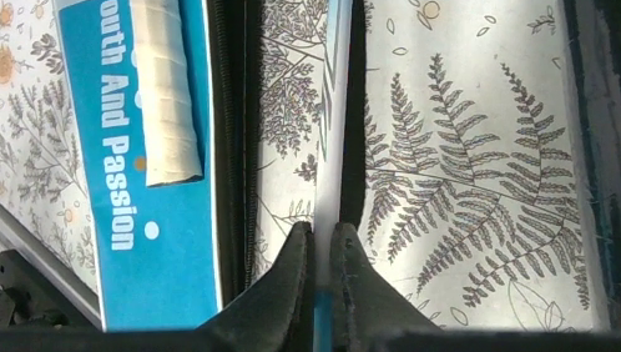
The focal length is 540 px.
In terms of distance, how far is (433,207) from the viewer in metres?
0.230

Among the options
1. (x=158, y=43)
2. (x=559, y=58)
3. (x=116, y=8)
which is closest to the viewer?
(x=559, y=58)

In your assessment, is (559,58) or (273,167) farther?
(273,167)

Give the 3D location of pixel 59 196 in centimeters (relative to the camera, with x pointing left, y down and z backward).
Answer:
(18.0, 1.5, -39.2)

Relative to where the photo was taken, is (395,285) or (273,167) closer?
(395,285)

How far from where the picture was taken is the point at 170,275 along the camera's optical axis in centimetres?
30.4

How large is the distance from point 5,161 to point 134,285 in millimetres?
193

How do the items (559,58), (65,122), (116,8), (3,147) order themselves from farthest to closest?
(3,147)
(65,122)
(116,8)
(559,58)

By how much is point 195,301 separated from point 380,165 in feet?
0.421

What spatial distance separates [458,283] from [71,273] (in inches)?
11.29

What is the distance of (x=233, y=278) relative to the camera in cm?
28.3

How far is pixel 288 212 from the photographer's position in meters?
0.274

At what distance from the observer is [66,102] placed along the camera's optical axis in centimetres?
37.9

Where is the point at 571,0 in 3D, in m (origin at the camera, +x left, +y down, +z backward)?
(-0.073, -0.049, -0.148)

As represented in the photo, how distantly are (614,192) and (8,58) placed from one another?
43.2 cm

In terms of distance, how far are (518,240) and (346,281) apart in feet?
0.439

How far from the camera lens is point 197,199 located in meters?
0.290

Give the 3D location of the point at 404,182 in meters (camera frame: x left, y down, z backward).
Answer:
(-0.042, 0.003, -0.237)

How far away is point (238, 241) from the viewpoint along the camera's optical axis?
11.17 inches

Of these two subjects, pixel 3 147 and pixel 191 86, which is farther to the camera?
pixel 3 147

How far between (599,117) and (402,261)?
116 mm

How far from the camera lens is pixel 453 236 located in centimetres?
22.6

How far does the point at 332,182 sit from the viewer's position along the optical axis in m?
0.144
